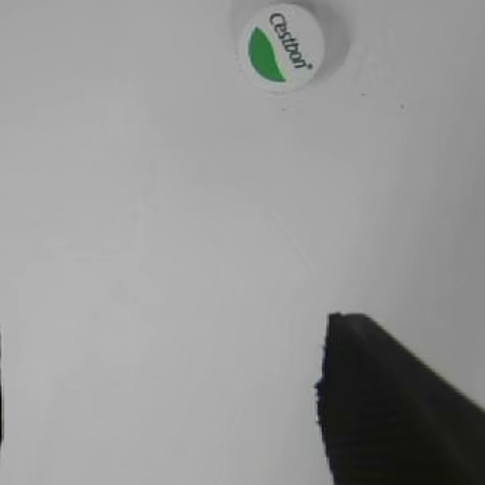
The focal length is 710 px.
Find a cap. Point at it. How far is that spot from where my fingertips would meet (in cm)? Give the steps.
Where the fingertips would meet: pixel (162, 372), depth ≈ 12.1 cm
Cap: pixel (282, 44), depth ≈ 24.3 cm
Ahead = object depth - fingertip depth = 24.3 - 12.1 = 12.2 cm
Right of the fingertips ≈ 4.0 cm
Down from the fingertips ≈ -8.7 cm
Straight-line distance = √(ahead² + right² + down²) = √(12.2² + 4.0² + (-8.7)²) = 15.5 cm
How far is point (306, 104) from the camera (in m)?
0.255
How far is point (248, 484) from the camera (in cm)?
29.2
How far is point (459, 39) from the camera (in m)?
0.244
